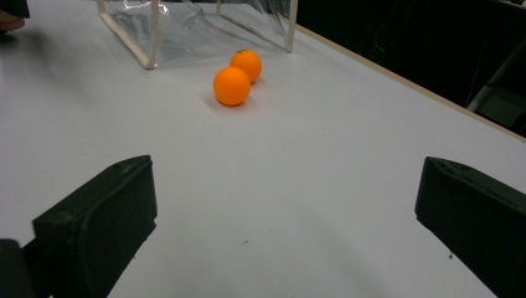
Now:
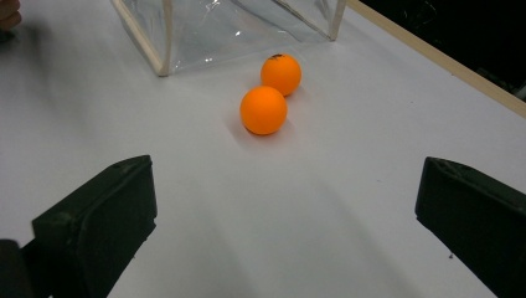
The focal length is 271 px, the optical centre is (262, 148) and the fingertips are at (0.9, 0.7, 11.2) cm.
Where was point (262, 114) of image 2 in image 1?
[230, 85]
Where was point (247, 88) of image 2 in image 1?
[218, 70]
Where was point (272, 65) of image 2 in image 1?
[238, 56]
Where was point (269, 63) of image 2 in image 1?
[236, 55]
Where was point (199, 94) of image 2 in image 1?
[179, 81]
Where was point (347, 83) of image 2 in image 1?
[301, 78]
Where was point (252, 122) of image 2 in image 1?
[223, 92]
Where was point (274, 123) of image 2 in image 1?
[241, 94]
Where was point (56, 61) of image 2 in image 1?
[56, 56]
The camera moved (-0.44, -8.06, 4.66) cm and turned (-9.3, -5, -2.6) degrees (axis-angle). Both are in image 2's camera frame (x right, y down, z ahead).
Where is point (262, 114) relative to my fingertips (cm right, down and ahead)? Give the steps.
Match in image 1: (230, 85)
Lens distortion: small
Corrected for the turn = (230, 85) rotated by (9.3, 5, 2.6) degrees = (257, 36)
Shift in y = 36 - 114 = -78 px
Pixels from centre = 36 - 148 = -112 px
Depth = (focal length · move down - pixels from centre · move ahead) / shift = (271 · (-8.06) - (-112) · 4.66) / (-78) = (-2184.26 - (-521.92)) / (-78) = -1662.34 / (-78) = 21.3 cm
Right of the camera = (x - centre x) · depth / focal length = (262 - 262) · 21.3 / 271 = 0.0 cm
Down from the camera = (y - centre y) · depth / focal length = (114 - 148) · 21.3 / 271 = -2.7 cm
From the fingertips = (right, down, depth) - fingertips = (0.0, -2.7, 21.3) - (0.9, 0.7, 11.2) = (-0.9, -3.4, 10.1) cm
If I closed now, would that point be between the fingertips? no
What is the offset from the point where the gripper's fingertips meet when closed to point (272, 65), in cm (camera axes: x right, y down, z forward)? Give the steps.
Match in image 1: (238, 56)
Lens distortion: small
Corrected for the turn = (238, 56) rotated by (9.3, 5, 2.6) degrees = (266, 3)
Shift in y = 3 - 65 = -62 px
Pixels from centre = 3 - 148 = -145 px
Depth = (focal length · move down - pixels from centre · move ahead) / shift = (271 · (-8.06) - (-145) · 4.66) / (-62) = (-2184.26 - (-675.7)) / (-62) = -1508.56 / (-62) = 24.3 cm
Right of the camera = (x - centre x) · depth / focal length = (272 - 262) · 24.3 / 271 = 0.9 cm
Down from the camera = (y - centre y) · depth / focal length = (65 - 148) · 24.3 / 271 = -7.4 cm
From the fingertips = (right, down, depth) - fingertips = (0.9, -7.4, 24.3) - (0.9, 0.7, 11.2) = (0.0, -8.1, 13.1) cm
If I closed now, would that point be between the fingertips? no
